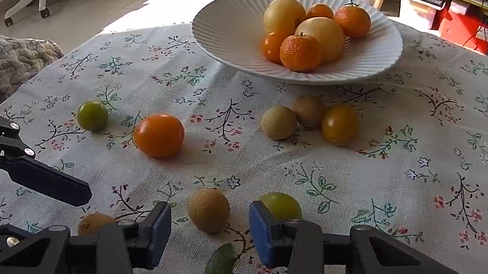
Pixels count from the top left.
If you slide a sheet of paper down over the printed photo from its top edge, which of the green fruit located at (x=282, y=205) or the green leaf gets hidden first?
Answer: The green fruit
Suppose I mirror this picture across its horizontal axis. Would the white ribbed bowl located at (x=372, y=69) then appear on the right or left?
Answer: Right
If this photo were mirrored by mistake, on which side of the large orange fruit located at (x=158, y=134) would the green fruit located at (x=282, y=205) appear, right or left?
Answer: Left
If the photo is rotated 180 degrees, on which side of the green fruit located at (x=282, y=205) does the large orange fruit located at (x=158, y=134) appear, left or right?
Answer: Right
